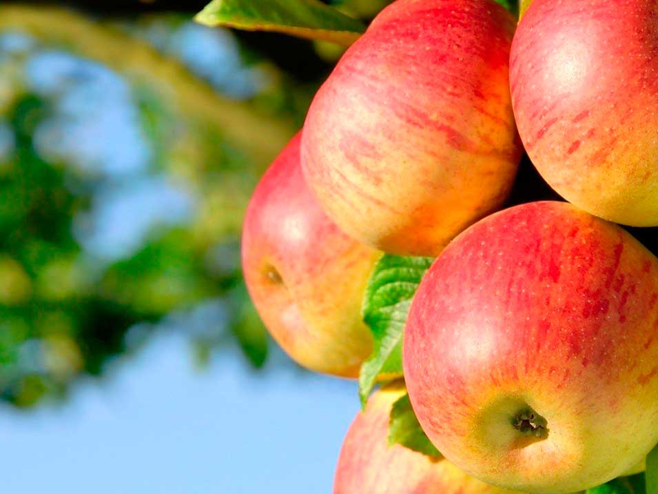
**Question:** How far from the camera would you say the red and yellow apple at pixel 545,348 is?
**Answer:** 399 mm

